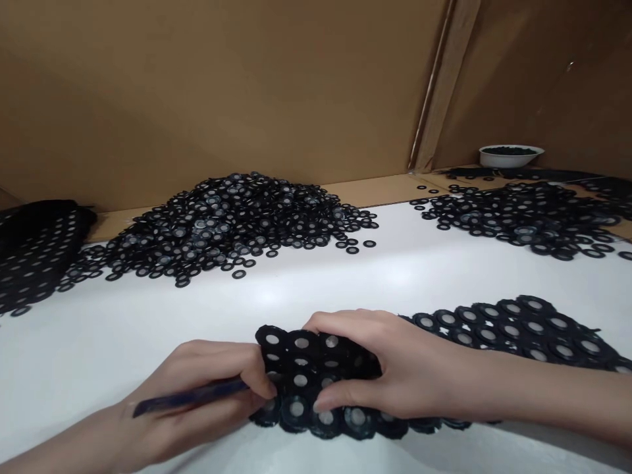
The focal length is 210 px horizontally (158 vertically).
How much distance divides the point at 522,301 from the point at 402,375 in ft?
0.596

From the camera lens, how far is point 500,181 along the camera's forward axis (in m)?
0.460

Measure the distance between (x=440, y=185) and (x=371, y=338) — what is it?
477 millimetres

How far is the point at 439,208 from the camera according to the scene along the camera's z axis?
38.4 cm

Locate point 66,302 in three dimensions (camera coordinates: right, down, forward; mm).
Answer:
(-747, 261, 594)

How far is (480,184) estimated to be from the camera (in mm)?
455

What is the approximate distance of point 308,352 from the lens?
15.7 centimetres

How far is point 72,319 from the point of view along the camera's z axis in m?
0.584

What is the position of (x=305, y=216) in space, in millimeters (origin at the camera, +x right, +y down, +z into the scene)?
(-19, -48, 368)

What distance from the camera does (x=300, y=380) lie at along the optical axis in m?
0.161

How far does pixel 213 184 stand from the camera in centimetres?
37.7

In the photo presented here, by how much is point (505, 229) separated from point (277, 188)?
0.376 m

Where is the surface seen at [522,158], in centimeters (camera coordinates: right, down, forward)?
(46.4, -23.6, 49.1)

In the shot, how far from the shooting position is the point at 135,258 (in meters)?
0.327

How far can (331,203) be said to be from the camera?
1.310 ft
